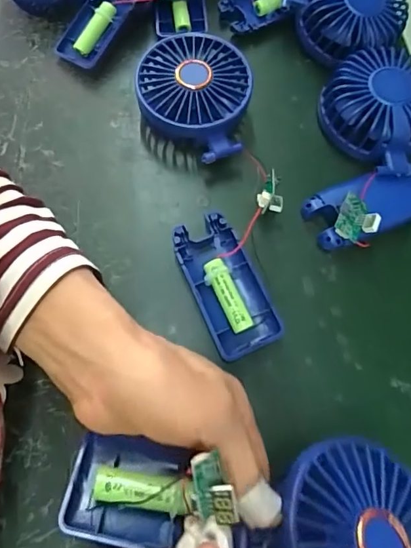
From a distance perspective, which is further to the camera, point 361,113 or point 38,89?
point 38,89

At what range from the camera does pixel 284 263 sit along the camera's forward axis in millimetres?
333

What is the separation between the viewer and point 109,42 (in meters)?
0.346

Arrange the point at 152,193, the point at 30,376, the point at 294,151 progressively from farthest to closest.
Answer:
the point at 294,151 > the point at 152,193 > the point at 30,376

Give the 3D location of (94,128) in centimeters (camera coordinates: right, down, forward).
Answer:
(-9.1, -12.0, 34.6)

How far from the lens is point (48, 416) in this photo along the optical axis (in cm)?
30.4

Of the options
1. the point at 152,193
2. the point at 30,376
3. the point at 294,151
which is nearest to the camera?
the point at 30,376

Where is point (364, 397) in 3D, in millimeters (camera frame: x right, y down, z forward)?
(100, 73, 318)

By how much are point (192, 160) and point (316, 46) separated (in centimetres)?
14.3

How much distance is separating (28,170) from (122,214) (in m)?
0.085

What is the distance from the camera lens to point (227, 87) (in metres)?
0.320

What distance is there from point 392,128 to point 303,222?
0.093 metres

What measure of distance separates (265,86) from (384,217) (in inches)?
6.52

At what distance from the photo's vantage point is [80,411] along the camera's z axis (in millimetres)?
243

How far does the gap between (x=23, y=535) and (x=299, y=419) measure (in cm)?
17.5

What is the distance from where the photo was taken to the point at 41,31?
364mm

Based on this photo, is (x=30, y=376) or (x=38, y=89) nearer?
(x=30, y=376)

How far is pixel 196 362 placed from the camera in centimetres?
24.0

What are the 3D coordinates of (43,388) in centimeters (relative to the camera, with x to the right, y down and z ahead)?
(-10.5, 6.8, 30.6)

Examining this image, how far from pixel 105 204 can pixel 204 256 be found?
0.280ft

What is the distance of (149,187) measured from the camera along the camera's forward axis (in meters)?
0.341

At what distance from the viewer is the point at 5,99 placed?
0.345 m

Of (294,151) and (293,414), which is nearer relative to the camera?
(293,414)
